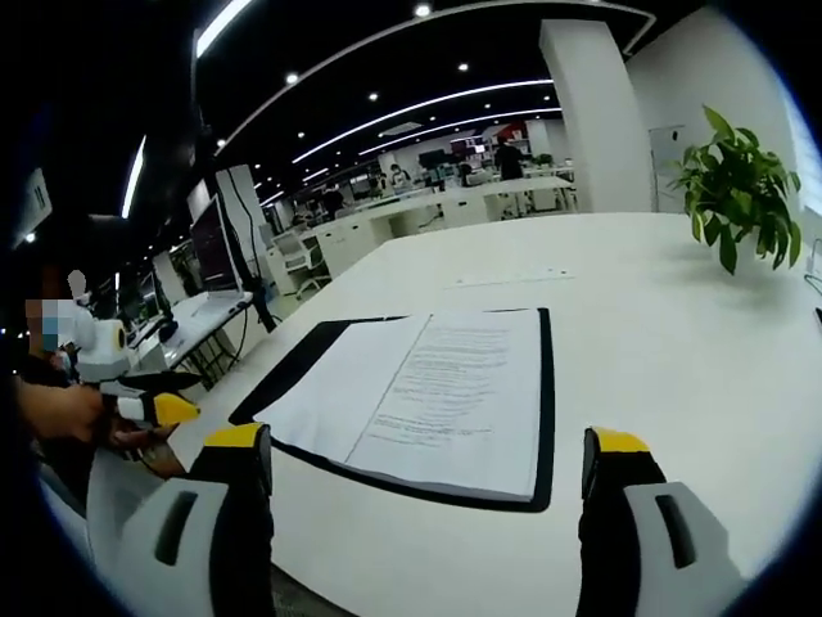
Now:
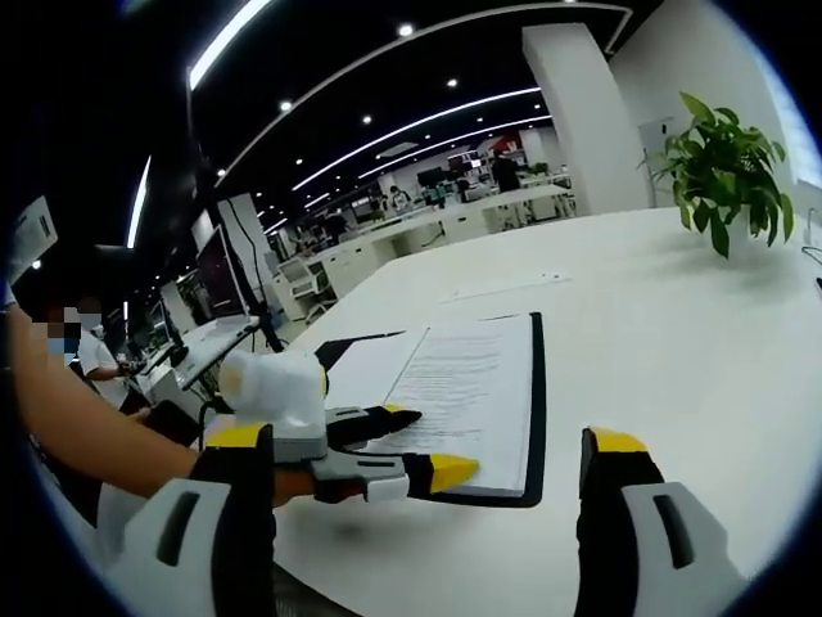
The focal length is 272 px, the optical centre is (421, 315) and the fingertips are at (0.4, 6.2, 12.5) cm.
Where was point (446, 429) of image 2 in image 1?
[452, 427]
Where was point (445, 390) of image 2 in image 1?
[450, 384]
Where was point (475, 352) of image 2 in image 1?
[482, 346]
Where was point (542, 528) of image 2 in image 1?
[548, 532]
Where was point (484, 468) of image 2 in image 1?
[493, 471]
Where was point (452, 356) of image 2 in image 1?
[457, 348]
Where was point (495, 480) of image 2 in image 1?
[504, 483]
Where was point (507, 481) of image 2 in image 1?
[517, 485]
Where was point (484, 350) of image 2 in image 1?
[491, 344]
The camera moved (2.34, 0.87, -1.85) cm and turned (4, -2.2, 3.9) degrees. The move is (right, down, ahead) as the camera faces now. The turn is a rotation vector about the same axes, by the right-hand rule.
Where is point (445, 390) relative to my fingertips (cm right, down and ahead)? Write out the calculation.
In image 1: (450, 384)
Lens distortion: small
With the camera's turn undone = (450, 384) rotated by (-4, 2.2, -3.9) degrees = (467, 402)
Parallax in x = 467 - 445 = 22 px
Pixels from centre = 467 - 421 = 46 px
Depth = (focal length * move right - pixels from centre * move ahead) / parallax = (272 * 2.34 - 46 * (-1.85)) / 22 = (636.48 - (-85.1)) / 22 = 721.58 / 22 = 32.8 cm
Right of the camera ≈ 2.9 cm
Down from the camera ≈ 9.3 cm
From the fingertips = (right, down, depth) - fingertips = (2.9, 9.3, 32.8) - (0.4, 6.2, 12.5) = (2.5, 3.1, 20.3) cm
If I closed now, would that point be between the fingertips? no
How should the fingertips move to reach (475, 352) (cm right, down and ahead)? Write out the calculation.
In image 1: (482, 346)
Lens distortion: small
With the camera's turn undone = (482, 346) rotated by (-4, 2.2, -3.9) degrees = (496, 361)
Parallax in x = 496 - 475 = 21 px
Pixels from centre = 496 - 421 = 75 px
Depth = (focal length * move right - pixels from centre * move ahead) / parallax = (272 * 2.34 - 75 * (-1.85)) / 21 = (636.48 - (-138.75)) / 21 = 775.23 / 21 = 36.9 cm
Right of the camera ≈ 7.5 cm
Down from the camera ≈ 5.2 cm
From the fingertips = (right, down, depth) - fingertips = (7.5, 5.2, 36.9) - (0.4, 6.2, 12.5) = (7.1, -1.0, 24.4) cm
If I closed now, would that point be between the fingertips? no
